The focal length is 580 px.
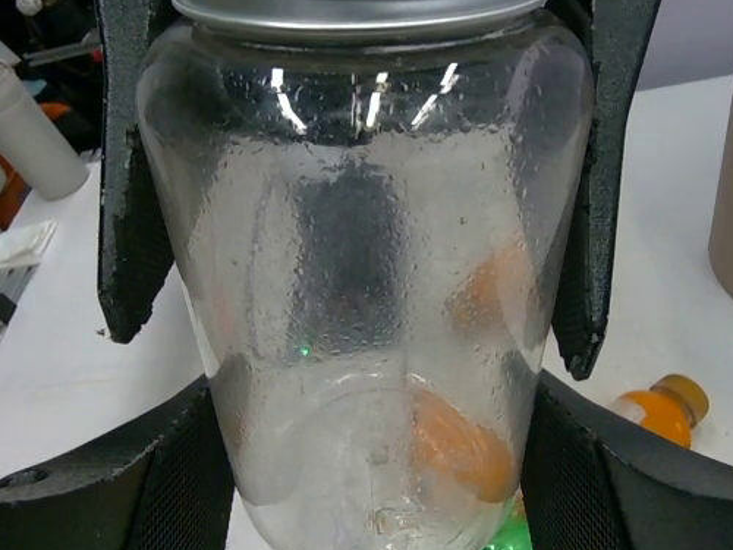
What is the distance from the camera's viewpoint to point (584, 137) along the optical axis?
81 millimetres

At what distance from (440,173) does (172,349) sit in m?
0.603

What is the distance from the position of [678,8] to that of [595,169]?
2.334 feet

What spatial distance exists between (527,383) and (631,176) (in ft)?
1.929

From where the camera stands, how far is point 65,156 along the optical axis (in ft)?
2.843

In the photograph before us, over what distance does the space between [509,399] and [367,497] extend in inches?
1.16

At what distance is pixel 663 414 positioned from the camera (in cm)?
39.2

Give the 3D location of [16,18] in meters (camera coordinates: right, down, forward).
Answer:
(-0.836, -0.614, 1.403)

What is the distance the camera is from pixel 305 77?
6.7 centimetres

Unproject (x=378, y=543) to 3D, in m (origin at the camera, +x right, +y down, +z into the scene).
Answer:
(0.002, 0.048, 0.103)

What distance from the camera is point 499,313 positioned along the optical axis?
85mm

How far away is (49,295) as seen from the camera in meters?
0.747

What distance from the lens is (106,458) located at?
0.267ft

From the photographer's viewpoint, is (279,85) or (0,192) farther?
(0,192)

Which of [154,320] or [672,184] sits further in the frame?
[154,320]

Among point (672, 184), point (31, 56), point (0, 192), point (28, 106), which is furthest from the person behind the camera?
point (0, 192)

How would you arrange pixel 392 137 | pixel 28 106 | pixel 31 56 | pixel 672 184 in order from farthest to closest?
pixel 31 56 → pixel 28 106 → pixel 672 184 → pixel 392 137

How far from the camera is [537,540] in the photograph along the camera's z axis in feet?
0.383

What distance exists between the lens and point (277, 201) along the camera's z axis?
71mm

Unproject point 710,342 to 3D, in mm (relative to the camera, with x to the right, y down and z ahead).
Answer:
(289, 57, 471)

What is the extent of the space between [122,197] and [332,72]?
0.048 m

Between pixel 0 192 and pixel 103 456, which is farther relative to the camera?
pixel 0 192
